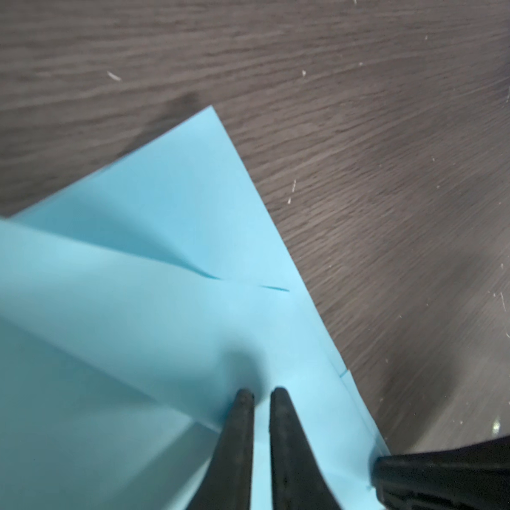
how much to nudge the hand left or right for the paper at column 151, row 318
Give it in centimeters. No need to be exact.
Left: 3 cm.

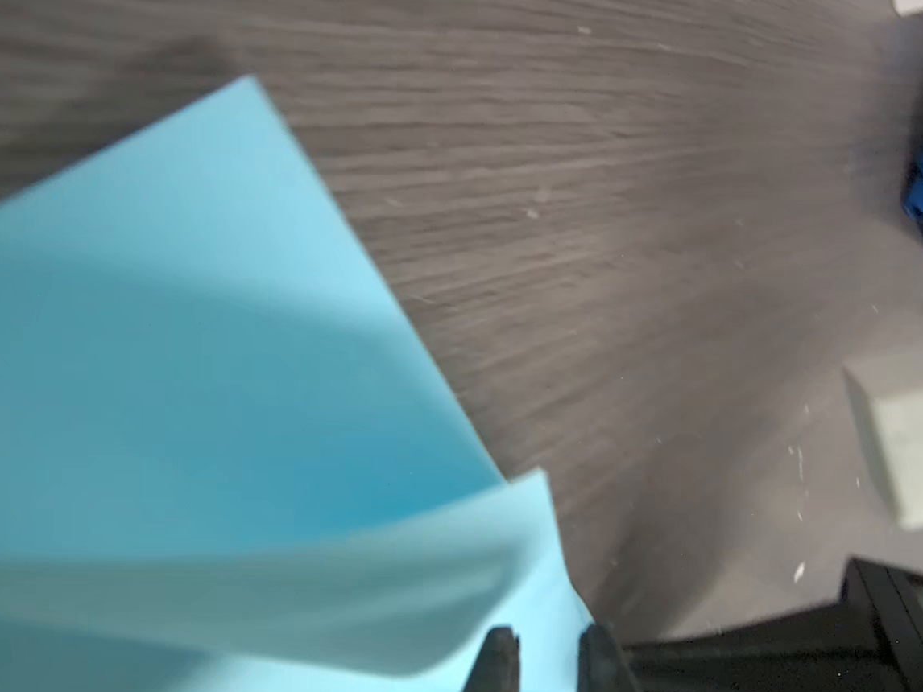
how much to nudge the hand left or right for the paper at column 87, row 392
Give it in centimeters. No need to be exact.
Left: 6 cm.

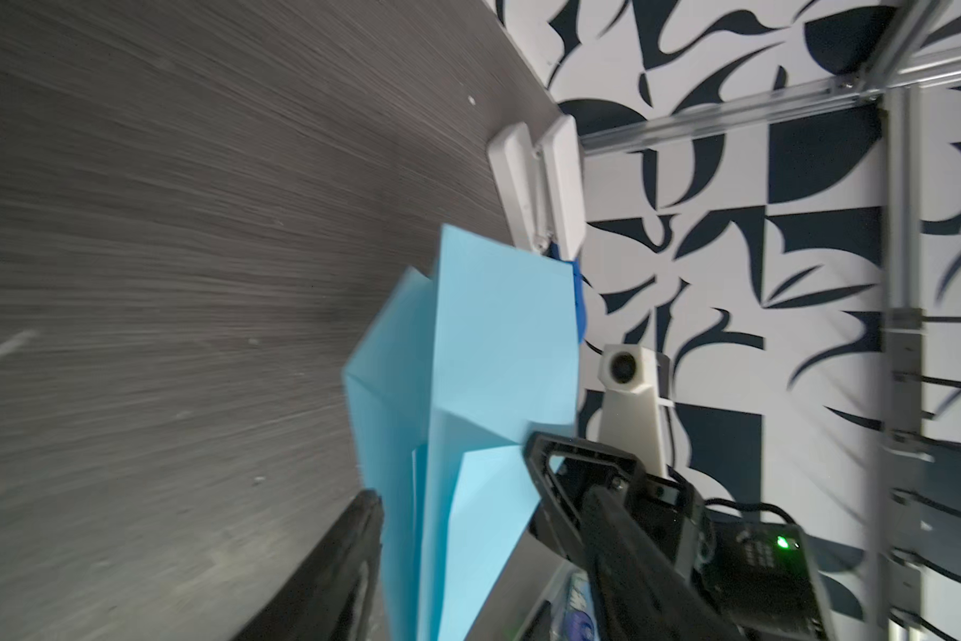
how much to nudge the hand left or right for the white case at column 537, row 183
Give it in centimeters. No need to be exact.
Right: 7 cm.

